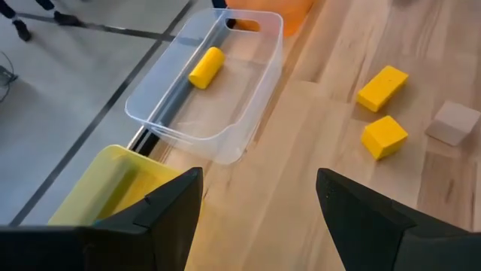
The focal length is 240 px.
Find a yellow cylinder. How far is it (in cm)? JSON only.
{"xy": [201, 76], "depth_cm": 36.3}
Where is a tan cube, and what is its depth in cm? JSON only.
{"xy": [456, 117], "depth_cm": 24.0}
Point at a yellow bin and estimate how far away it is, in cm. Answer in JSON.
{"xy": [122, 176], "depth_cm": 31.1}
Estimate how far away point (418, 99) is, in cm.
29.0
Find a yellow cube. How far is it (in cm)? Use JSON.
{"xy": [385, 135], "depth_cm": 24.8}
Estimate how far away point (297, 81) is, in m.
0.348
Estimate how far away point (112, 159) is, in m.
0.290
